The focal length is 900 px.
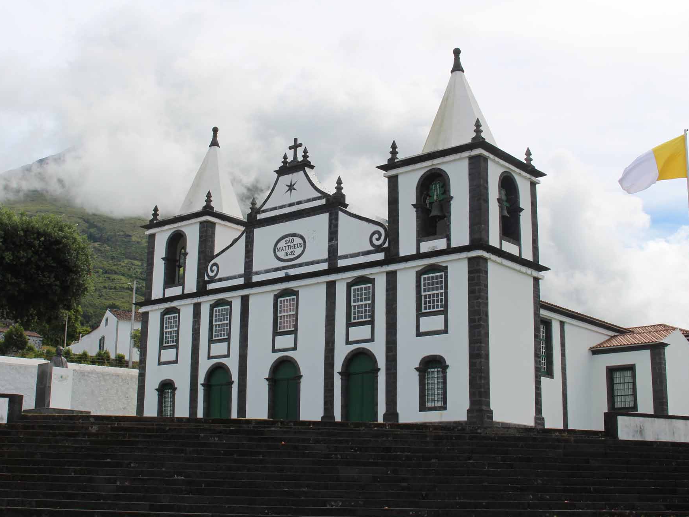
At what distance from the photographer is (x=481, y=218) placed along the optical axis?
1026 inches

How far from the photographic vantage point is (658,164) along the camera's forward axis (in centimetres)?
2436

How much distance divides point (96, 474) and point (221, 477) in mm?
2391

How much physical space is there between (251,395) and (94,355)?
4333cm

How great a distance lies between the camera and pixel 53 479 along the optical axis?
16467mm

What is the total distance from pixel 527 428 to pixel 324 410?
6650 mm

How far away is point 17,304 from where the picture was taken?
115ft

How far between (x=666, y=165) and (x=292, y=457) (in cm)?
1351

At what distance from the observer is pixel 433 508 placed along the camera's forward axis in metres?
15.5

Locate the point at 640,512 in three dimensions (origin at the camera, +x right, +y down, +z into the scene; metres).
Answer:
(5.41, 4.63, 16.72)

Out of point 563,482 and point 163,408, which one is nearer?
point 563,482

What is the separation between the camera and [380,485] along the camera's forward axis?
53.0 ft

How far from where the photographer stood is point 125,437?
18404 millimetres

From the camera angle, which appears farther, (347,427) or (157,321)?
(157,321)

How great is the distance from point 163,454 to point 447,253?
11760 millimetres

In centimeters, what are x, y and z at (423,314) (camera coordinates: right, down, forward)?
(232, 164, 2659)

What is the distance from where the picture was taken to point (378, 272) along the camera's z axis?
2780 centimetres

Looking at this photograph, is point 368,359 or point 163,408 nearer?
point 368,359

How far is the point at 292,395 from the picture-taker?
2916 centimetres

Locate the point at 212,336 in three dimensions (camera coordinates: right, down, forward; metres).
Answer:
(-4.71, 2.79, 31.99)

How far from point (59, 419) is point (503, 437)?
9.91m

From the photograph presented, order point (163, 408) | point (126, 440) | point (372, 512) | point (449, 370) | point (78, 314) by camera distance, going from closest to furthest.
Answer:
1. point (372, 512)
2. point (126, 440)
3. point (449, 370)
4. point (163, 408)
5. point (78, 314)

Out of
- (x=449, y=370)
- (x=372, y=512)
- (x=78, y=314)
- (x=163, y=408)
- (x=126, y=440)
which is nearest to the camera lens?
(x=372, y=512)
